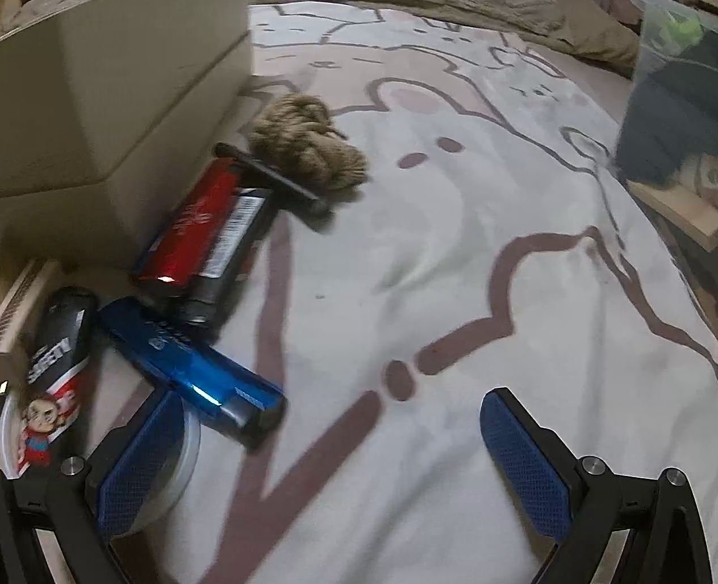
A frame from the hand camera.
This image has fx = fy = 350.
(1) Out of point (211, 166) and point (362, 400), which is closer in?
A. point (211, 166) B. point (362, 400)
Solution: B
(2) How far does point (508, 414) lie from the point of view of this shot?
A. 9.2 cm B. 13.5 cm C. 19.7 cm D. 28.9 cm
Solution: A
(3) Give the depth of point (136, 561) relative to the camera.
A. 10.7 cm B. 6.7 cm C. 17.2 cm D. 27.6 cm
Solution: B
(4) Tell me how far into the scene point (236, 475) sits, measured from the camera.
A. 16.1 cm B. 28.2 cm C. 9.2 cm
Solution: C
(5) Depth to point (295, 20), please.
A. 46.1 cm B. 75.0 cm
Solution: A
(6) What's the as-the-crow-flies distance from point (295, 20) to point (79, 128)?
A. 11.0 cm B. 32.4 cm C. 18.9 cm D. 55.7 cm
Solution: D
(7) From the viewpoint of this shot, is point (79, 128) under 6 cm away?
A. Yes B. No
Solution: B
